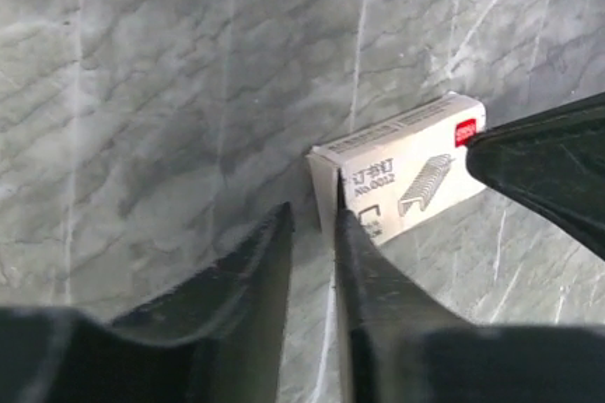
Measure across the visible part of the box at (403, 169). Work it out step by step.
Real size: about 3.3 cm
Edge pixels: (384, 121), (424, 220)
Apparent size = sqrt((424 - 384)^2 + (220 - 121)^2) = 107 px
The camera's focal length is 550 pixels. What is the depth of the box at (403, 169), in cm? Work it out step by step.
Distance from the camera = focal length * real size / apparent size = 550 * 3.3 / 107 = 17.0 cm
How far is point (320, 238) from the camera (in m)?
0.169
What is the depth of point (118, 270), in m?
0.139
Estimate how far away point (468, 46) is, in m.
0.178
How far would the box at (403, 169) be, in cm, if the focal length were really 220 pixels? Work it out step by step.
Distance from the camera = focal length * real size / apparent size = 220 * 3.3 / 107 = 6.8 cm
